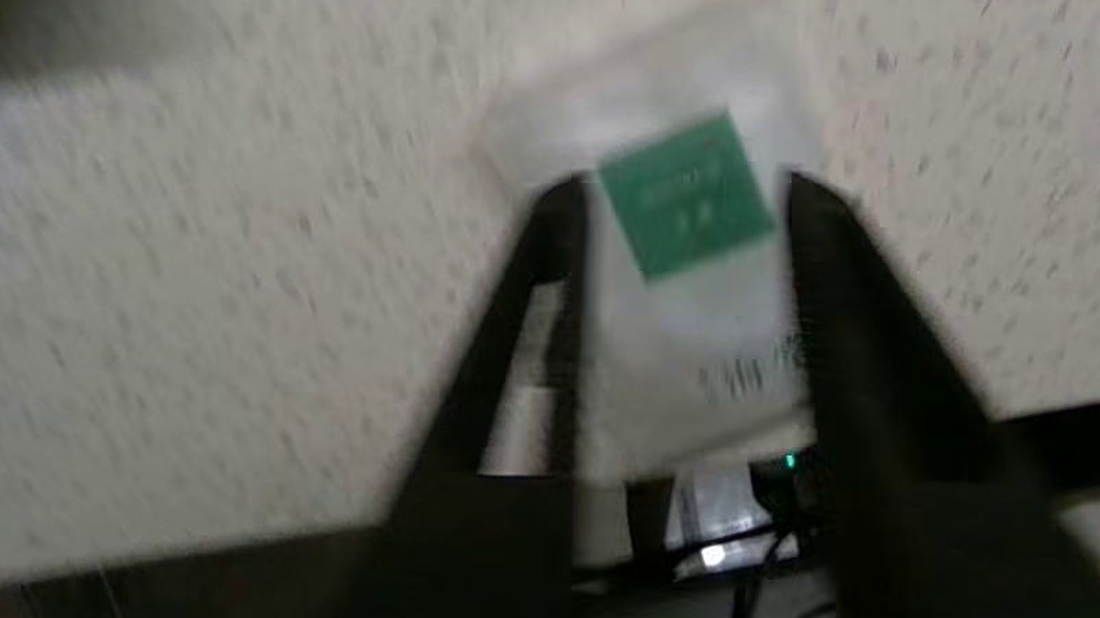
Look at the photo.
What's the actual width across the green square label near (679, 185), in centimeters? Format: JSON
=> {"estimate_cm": 2.9}
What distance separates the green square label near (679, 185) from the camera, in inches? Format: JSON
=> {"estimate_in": 7.2}
